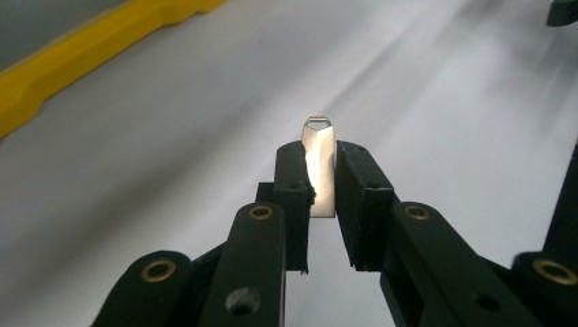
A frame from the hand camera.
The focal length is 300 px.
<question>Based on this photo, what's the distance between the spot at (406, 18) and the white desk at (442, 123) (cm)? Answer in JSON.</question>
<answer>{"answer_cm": 9.9}</answer>
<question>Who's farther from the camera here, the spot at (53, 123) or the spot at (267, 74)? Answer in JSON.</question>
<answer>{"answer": "spot at (267, 74)"}</answer>
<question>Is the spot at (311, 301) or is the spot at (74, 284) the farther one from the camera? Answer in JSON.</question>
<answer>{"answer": "spot at (311, 301)"}</answer>
